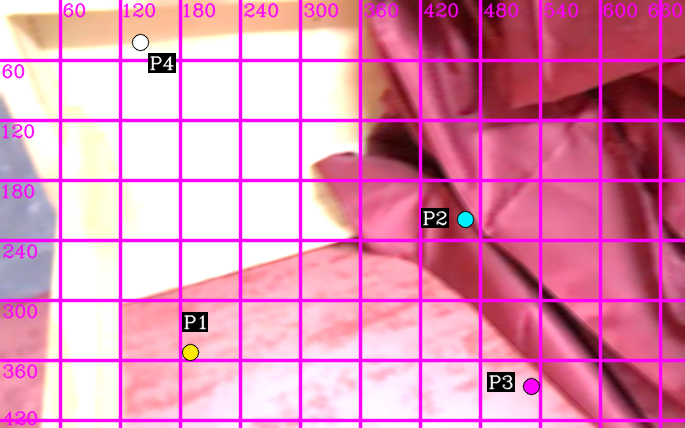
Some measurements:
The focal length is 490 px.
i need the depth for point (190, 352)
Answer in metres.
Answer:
0.463 m
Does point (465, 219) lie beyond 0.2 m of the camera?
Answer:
yes
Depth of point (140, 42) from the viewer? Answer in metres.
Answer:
0.389 m
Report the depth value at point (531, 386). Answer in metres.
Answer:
0.424 m
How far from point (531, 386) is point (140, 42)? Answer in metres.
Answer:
0.396 m
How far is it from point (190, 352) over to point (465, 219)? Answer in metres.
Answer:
0.245 m
